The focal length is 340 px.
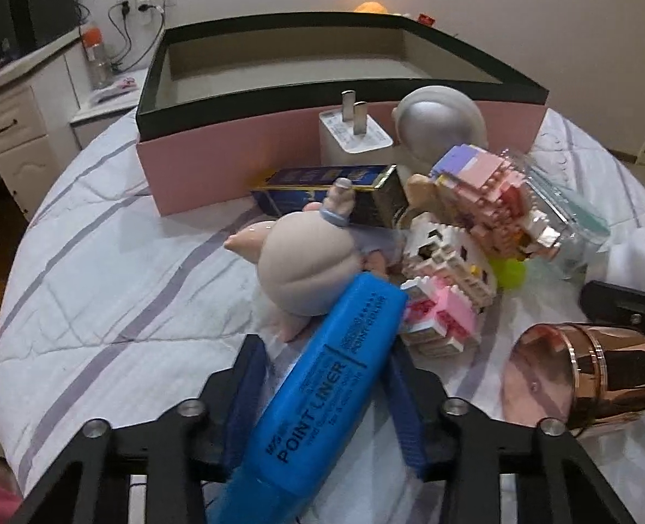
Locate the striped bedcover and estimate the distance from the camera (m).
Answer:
[110, 281], 0.132 m

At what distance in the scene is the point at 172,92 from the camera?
0.824 feet

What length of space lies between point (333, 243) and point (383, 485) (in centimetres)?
8.3

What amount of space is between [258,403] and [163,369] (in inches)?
1.56

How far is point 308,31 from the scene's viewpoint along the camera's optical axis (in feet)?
1.009

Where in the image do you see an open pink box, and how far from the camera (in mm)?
(273, 144), 158 mm

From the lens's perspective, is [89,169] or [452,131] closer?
[452,131]

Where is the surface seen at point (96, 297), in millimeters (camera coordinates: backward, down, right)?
(-126, 16, -101)

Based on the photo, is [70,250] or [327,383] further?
[70,250]

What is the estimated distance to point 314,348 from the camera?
10.0 centimetres

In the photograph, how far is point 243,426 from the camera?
3.26 inches

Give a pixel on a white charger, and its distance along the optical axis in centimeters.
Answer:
[355, 139], 13.7 centimeters

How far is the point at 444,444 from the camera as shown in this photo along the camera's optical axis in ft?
0.222

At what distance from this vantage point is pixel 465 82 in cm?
16.7

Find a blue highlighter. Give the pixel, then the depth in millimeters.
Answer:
(323, 390), 92 millimeters

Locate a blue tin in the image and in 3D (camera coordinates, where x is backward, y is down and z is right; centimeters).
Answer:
[323,186], at (-13.0, -3.0, 0.0)

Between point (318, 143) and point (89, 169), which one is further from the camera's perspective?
point (89, 169)

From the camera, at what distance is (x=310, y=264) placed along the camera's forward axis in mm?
113

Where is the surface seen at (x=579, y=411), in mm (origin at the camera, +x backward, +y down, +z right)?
(-71, 45, 77)

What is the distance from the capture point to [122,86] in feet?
3.014

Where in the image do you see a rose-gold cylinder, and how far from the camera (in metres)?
(590,373), 0.074 metres

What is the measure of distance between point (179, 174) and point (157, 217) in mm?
27

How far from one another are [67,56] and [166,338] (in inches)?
49.76
